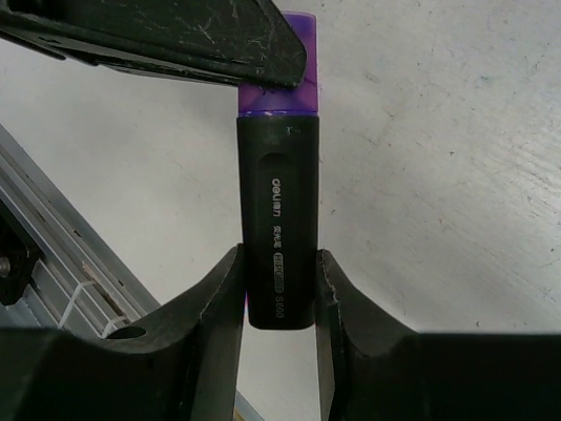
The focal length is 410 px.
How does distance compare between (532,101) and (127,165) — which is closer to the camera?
(532,101)

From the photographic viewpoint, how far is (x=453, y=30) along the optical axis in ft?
0.68

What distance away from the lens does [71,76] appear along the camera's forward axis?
1.191 ft

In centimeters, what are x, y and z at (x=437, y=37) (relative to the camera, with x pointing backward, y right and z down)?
(-21.0, 8.2, -9.0)

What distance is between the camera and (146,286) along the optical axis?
0.31 metres

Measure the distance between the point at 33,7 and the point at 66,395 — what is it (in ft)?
0.37

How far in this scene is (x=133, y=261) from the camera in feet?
1.05

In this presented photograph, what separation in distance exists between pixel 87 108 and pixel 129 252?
0.425ft

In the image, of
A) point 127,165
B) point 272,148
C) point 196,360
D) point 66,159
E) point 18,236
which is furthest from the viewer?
point 18,236

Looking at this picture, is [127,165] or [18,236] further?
[18,236]

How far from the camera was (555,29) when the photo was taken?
7.24 inches

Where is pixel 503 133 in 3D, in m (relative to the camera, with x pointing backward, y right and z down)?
(-0.194, 0.108, -0.037)

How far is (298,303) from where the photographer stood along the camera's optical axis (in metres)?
0.14

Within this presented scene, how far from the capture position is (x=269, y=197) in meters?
0.14

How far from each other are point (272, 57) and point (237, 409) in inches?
9.22

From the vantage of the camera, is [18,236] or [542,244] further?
[18,236]

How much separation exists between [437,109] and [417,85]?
0.057 ft

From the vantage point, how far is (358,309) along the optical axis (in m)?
0.09

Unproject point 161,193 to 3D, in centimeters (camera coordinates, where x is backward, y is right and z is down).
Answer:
(-30.7, -8.7, -1.2)

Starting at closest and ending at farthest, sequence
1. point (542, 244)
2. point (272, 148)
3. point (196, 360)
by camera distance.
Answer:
1. point (196, 360)
2. point (272, 148)
3. point (542, 244)

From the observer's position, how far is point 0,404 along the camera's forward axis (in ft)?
0.10

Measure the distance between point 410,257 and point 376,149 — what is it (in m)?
0.06

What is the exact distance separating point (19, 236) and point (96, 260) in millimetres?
100
